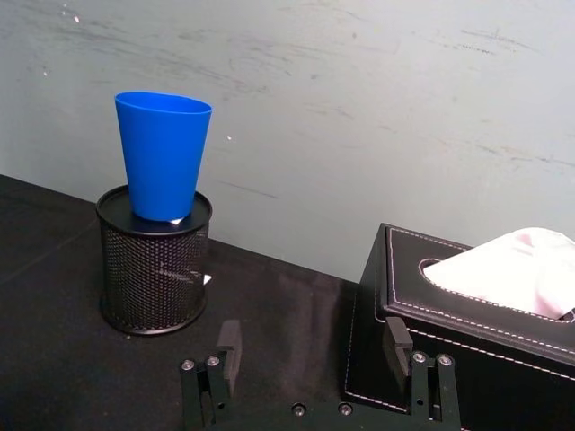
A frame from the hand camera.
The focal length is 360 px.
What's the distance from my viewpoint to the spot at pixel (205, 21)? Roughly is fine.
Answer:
Approximately 58cm.
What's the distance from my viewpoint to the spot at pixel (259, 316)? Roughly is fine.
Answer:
Approximately 33cm.
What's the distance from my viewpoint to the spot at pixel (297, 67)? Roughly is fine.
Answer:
Approximately 57cm.
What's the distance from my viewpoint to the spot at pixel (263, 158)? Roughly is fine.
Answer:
Approximately 65cm.
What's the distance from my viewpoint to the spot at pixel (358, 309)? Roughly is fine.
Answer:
Approximately 32cm.
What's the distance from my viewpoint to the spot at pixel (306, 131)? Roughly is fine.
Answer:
Approximately 61cm.
